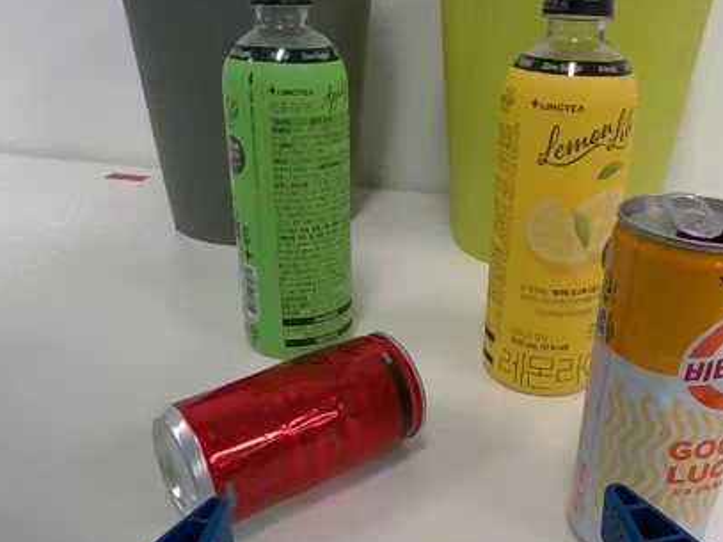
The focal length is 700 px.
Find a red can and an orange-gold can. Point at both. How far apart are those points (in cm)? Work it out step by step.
Red can: pixel (295, 423), depth ≈ 27.1 cm
Orange-gold can: pixel (679, 377), depth ≈ 22.1 cm
Gap across the image ≈ 13.3 cm
Depth gap = 27.1 - 22.1 = 5.0 cm
Straight-line distance = sqrt(gap across the image^2 + depth gap^2) = sqrt(13.3^2 + 5.0^2) = 14.2 cm
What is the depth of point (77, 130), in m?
0.741
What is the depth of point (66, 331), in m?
0.422
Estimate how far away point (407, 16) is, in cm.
61.3
